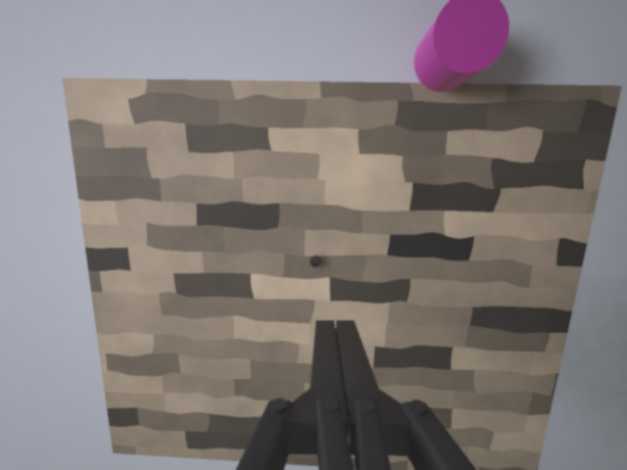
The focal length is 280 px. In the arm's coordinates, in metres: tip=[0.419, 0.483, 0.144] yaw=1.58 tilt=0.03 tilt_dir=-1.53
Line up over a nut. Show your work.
Nut: at (313, 264)
Spot straight below the gripper: (330, 263)
Gap right in the picture ≈ -0.015 m
Gap up in the picture ≈ 0.000 m
Picture right, in the arm's axes = (cos(yaw), sin(yaw)) = (cos(1.58), sin(1.58)) = (-0.009, 1.000)
Picture up, in the arm's axes = (-sin(yaw), cos(yaw)) = (-1.000, -0.009)
Move = gap right × picture right + gap up × picture up = -0.015 × (-0.009, 1.000) + 0.000 × (-1.000, -0.009) = (0.000, -0.015) m
Goal = tip + move = (0.419, 0.483) + (0.000, -0.015) = (0.419, 0.468) m
Distance to move = √(0.000² + (-0.015)²) = 0.015 m
Lined up before the move (within 0.02 m)? 0.015 < 0.02, so yes
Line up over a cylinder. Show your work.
Cylinder: at (460, 43)
Spot straight below the gripper: (330, 263)
Gap right in the picture ≈ 0.080 m
Gap up in the picture ≈ 0.159 m
Picture right, in the arm's axes = (cos(yaw), sin(yaw)) = (cos(1.58), sin(1.58)) = (-0.009, 1.000)
Picture up, in the arm's axes = (-sin(yaw), cos(yaw)) = (-1.000, -0.009)
Move = gap right × picture right + gap up × picture up = 0.080 × (-0.009, 1.000) + 0.159 × (-1.000, -0.009) = (-0.160, 0.079) m
Goal = tip + move = (0.419, 0.483) + (-0.160, 0.079) = (0.259, 0.562) m
Distance to move = √((-0.160)² + 0.079²) = 0.178 m
Lined up before the move (within 0.02 m)? 0.178 ≥ 0.02, so no
